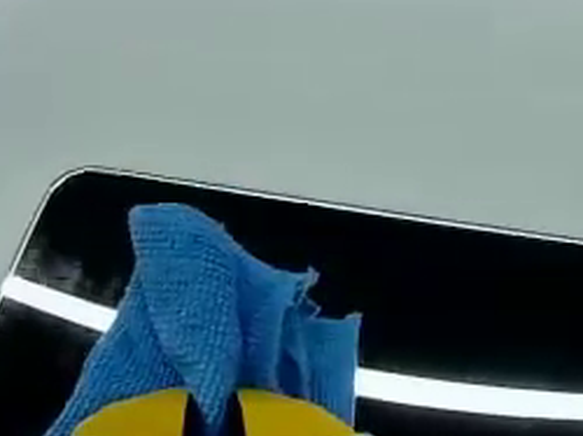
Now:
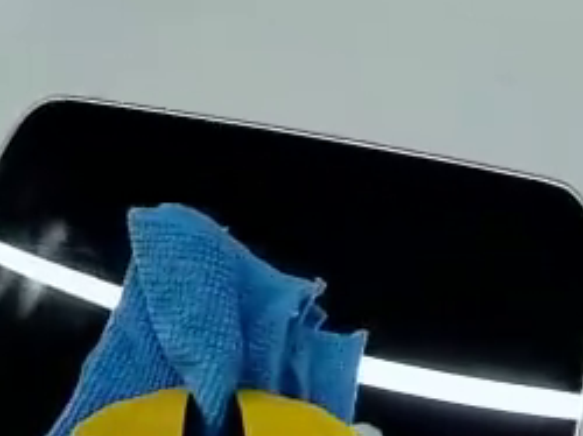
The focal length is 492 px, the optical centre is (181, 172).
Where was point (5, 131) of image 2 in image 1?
[11, 178]
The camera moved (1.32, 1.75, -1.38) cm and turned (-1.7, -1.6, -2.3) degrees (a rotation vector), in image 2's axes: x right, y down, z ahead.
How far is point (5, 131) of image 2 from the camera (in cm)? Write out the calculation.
In image 1: (11, 178)
Lens distortion: too large to triangulate
Estimated depth ≈ 22.2 cm
